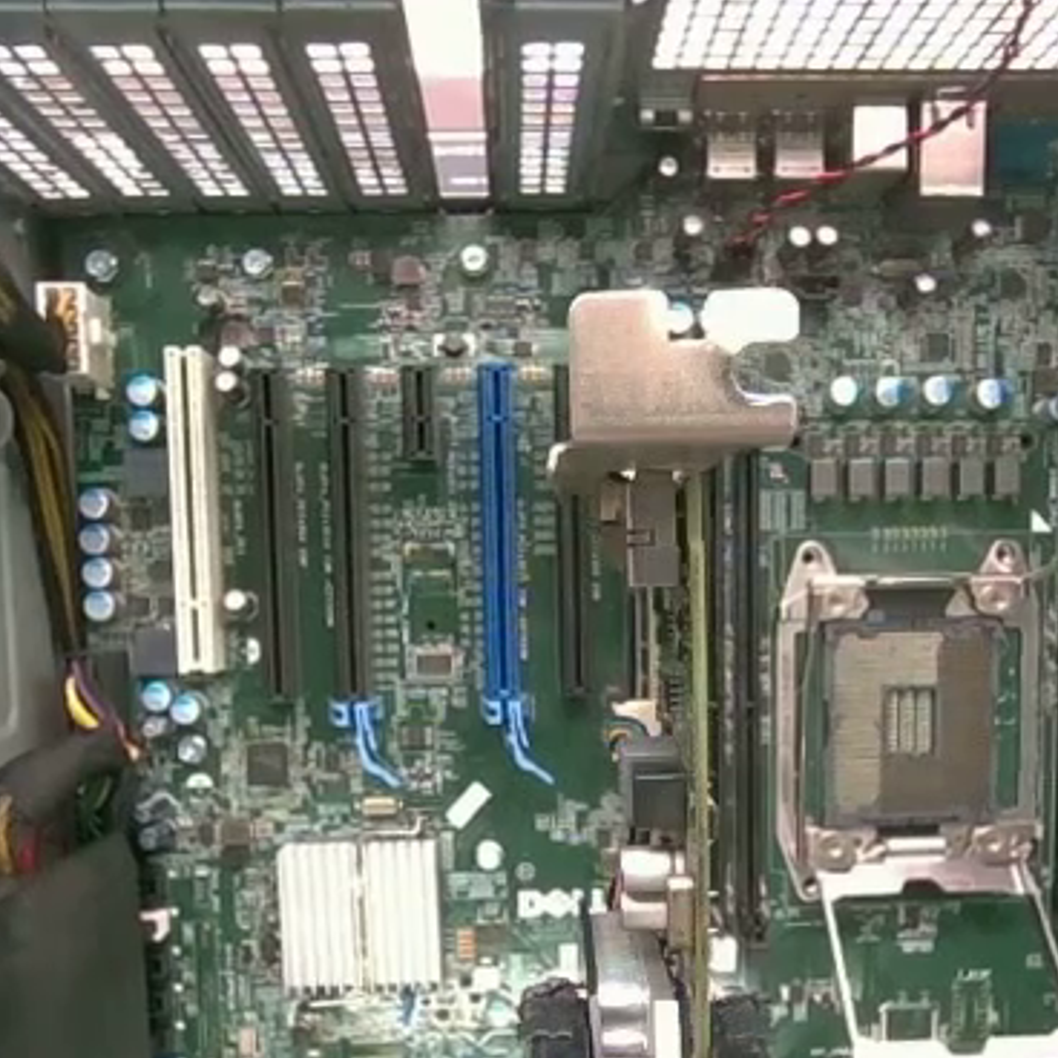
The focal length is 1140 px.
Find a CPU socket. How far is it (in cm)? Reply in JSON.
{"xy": [904, 671], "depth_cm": 32.1}
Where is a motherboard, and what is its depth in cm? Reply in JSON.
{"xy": [392, 642], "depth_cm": 31.5}
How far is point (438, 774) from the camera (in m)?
0.32
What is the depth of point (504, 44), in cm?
21.4
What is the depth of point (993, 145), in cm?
30.4
